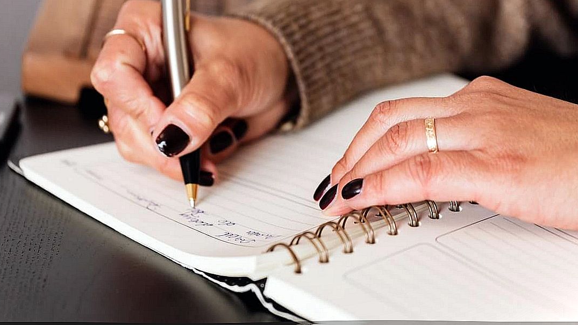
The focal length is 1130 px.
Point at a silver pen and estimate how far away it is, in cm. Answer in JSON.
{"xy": [178, 21], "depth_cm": 48.3}
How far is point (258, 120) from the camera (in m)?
0.52
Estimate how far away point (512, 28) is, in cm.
61.5
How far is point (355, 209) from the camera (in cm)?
42.6
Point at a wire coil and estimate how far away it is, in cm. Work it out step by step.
Position in the image: (363, 224)
Edges: (269, 250), (473, 202)
Size in pixels = √((473 - 269)² + (250 - 202)²) = 210 px
Physical size ≈ 7.6 cm
Depth = focal length × physical size / size in pixels = 1130 × 7.6 / 210 = 40.9 cm
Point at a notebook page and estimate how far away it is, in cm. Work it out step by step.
Position in the image: (237, 193)
Edges: (27, 176), (464, 82)
Size in pixels = √((464 - 27)² + (176 - 82)²) = 447 px
Physical size ≈ 18.3 cm
Depth = focal length × physical size / size in pixels = 1130 × 18.3 / 447 = 46.3 cm
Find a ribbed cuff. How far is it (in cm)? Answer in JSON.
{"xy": [320, 36], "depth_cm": 54.3}
